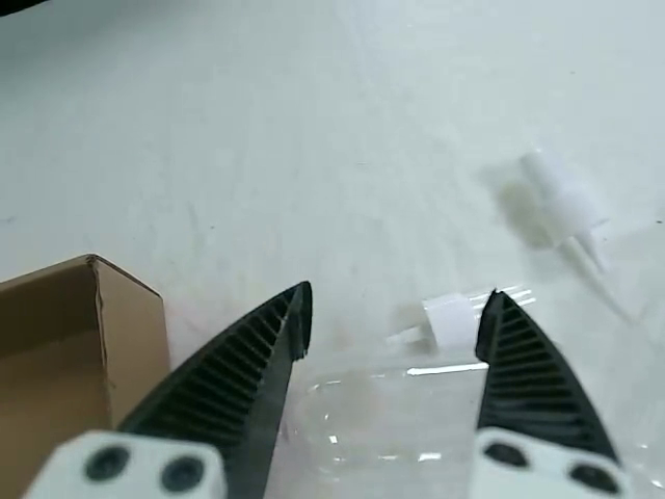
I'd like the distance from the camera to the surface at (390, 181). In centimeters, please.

23.9

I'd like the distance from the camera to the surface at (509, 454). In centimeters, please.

7.7

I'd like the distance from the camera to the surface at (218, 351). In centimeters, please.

10.5

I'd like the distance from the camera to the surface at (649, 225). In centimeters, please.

20.8

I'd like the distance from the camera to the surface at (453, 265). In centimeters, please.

21.4

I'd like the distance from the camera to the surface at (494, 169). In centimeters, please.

23.2

